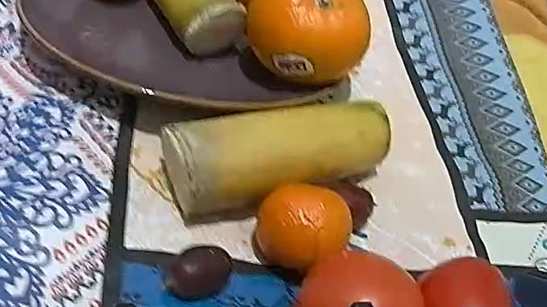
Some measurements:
The small dark fruit at (197, 272) is not as close as the large orange at (305, 22) to which side edge of the photo, right or left? Return JSON.
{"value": "right"}
Which of the small dark fruit at (197, 272) or the large orange at (305, 22) would throw a shadow covering more area if both stood equally far from a single light? Return JSON.
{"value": "the large orange"}
Suppose the dark purple plate at (122, 43) gets bumped leftward in the photo. Does that move it toward the centre? Return JSON.
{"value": "no"}
An instruction says 'move ___ from the large orange at (305, 22) to reach the small dark fruit at (197, 272)' in the camera's view. Which word would make it wrong, right or left? Return JSON.
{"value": "right"}
Is it false that the dark purple plate at (122, 43) sits right of the photo's centre? Return JSON.
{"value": "yes"}
